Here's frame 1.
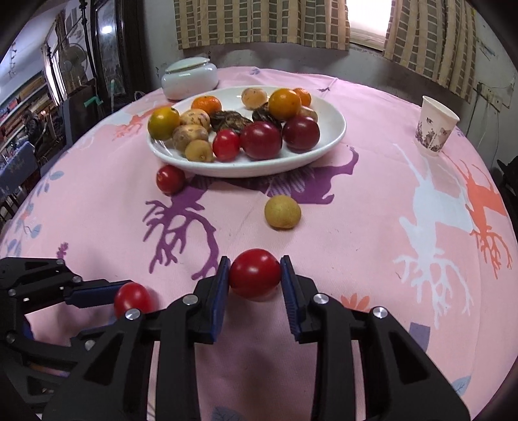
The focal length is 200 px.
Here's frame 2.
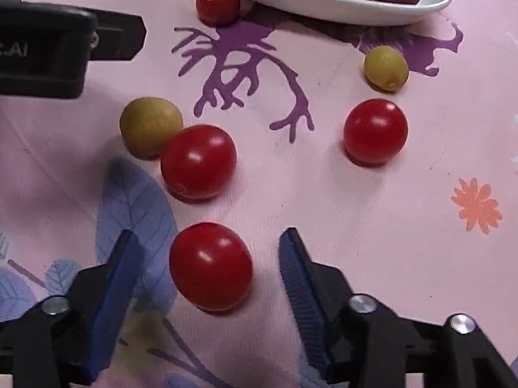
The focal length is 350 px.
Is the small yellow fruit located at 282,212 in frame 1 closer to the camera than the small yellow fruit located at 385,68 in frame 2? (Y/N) Y.
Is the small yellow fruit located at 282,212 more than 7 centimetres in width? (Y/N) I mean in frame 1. N.
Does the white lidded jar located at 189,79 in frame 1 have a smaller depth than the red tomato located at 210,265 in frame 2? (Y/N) N.
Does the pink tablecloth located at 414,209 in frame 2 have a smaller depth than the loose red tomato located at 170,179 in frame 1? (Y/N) Y.
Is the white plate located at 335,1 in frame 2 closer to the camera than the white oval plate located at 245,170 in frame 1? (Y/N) N.
